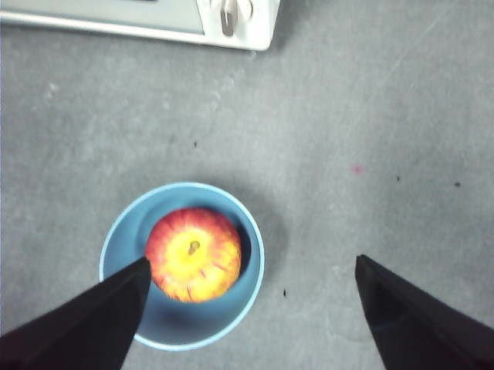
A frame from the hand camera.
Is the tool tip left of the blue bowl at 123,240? No
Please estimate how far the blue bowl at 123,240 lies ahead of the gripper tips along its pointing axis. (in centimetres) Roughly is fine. 13 cm
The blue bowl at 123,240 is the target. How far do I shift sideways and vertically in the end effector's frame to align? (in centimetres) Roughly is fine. Left by 10 cm / down by 7 cm
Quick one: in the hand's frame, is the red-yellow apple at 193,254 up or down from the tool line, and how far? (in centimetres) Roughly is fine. Down by 6 cm
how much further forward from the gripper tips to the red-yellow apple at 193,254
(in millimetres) 107 mm
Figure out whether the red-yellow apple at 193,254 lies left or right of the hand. Left
